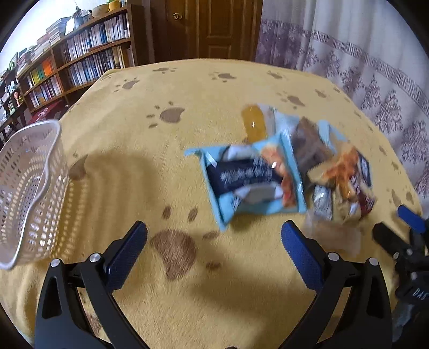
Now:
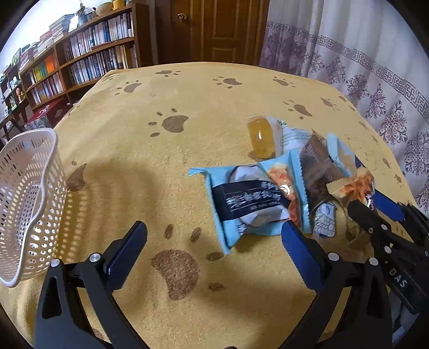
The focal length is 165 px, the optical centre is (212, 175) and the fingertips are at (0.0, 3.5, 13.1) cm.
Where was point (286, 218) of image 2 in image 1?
[281, 196]
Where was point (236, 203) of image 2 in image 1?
[230, 179]
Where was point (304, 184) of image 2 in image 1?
[296, 163]
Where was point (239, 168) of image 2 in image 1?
[231, 147]
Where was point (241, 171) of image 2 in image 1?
[233, 149]
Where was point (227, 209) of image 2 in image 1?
[222, 185]
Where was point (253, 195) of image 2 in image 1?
[246, 171]
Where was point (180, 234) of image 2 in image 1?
[178, 215]
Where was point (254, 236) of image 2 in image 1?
[250, 216]
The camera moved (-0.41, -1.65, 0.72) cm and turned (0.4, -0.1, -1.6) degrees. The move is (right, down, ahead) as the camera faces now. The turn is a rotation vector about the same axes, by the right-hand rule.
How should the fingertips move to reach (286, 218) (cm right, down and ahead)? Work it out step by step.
Match in image 1: (281, 196)
Lens distortion: too large to triangulate
Depth by eye ≈ 13.3 cm
Right of the camera ≈ 6.6 cm
Down from the camera ≈ 3.8 cm
From the fingertips = (right, down, depth) - fingertips = (6.6, 3.8, 13.3) - (0.0, 3.5, 13.1) = (6.6, 0.3, 0.2) cm
Would closing now pinch that exact spot? no
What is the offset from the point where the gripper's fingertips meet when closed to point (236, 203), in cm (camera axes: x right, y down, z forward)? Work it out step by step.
Match in image 1: (230, 179)
Lens distortion: small
Corrected for the turn = (230, 179) rotated by (-0.4, 0.1, 1.6) degrees = (230, 181)
Shift in y = 181 - 203 = -22 px
Pixels from centre = 181 - 175 = 6 px
Depth = (focal length * move down - pixels from centre * move ahead) / shift = (165 * (-1.65) - 6 * 0.72) / (-22) = (-272.25 - 4.32) / (-22) = -276.57 / (-22) = 12.6 cm
Right of the camera = (x - centre x) * depth / focal length = (236 - 212) * 12.6 / 165 = 1.8 cm
Down from the camera = (y - centre y) * depth / focal length = (203 - 175) * 12.6 / 165 = 2.1 cm
From the fingertips = (right, down, depth) - fingertips = (1.8, 2.1, 12.6) - (0.0, 3.5, 13.1) = (1.8, -1.4, -0.5) cm
Would closing now pinch that exact spot? maybe
